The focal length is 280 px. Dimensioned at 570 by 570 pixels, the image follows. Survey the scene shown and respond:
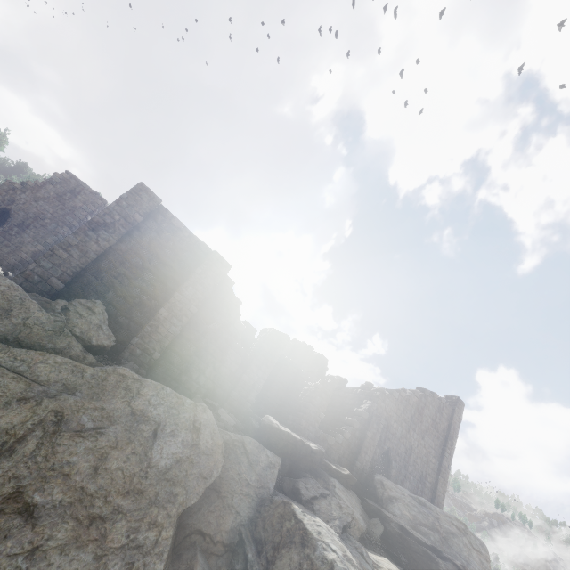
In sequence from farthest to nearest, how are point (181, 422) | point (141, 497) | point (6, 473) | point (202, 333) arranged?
point (202, 333) → point (181, 422) → point (141, 497) → point (6, 473)

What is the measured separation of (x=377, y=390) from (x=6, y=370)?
20.6m

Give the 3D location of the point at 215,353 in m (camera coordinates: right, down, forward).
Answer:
(-3.58, 3.49, 14.59)

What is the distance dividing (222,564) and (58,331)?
836cm

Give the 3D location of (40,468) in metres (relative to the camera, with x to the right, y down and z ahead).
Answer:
(-5.48, 4.12, 6.38)

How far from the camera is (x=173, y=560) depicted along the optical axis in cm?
715

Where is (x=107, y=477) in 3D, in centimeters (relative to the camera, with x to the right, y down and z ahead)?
(-434, 471, 697)

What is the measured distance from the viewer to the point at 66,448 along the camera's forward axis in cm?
681

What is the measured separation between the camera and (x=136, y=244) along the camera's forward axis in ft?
43.9

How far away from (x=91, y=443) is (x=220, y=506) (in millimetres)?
4156

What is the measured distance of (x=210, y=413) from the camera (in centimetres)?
948

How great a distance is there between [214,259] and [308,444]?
32.7ft

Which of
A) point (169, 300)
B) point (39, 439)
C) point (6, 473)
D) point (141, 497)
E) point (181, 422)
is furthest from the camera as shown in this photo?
point (169, 300)

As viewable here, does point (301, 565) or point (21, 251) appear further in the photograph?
point (21, 251)

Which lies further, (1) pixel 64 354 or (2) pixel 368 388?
(2) pixel 368 388

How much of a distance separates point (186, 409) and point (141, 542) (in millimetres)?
3253

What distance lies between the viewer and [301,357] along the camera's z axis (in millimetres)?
31781

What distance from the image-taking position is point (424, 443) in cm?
2292

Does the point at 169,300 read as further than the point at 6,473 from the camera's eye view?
Yes

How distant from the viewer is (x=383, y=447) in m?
20.3

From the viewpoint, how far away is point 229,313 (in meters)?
15.4

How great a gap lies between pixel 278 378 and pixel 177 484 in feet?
46.9

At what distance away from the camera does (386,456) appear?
2073cm
